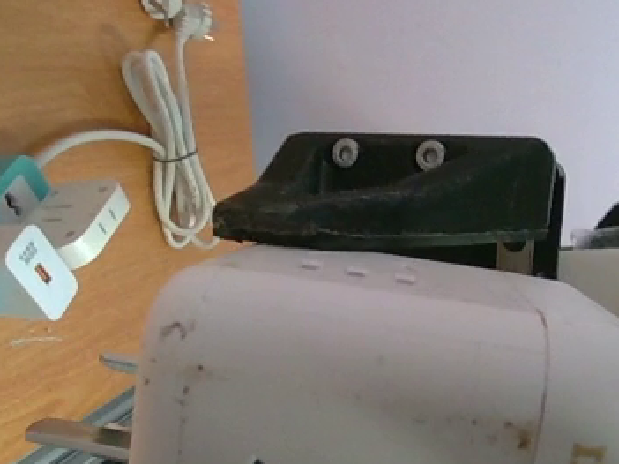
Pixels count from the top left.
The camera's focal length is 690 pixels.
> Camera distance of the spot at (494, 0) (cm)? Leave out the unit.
73.1
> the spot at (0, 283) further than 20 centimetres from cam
yes
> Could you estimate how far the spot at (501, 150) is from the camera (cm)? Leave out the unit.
14.4
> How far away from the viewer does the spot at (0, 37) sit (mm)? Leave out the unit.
451
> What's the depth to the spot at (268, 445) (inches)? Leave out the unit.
2.8
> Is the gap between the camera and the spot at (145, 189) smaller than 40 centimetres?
no
